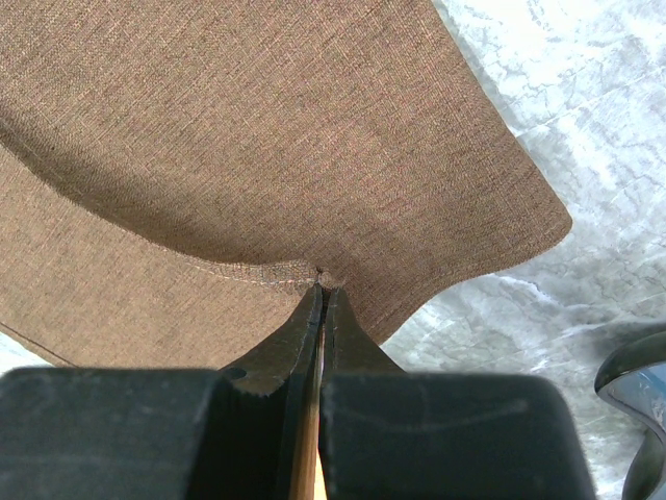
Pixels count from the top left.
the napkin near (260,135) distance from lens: 18.2 cm
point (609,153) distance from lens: 17.5 cm
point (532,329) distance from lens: 22.5 cm
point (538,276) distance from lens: 20.8 cm
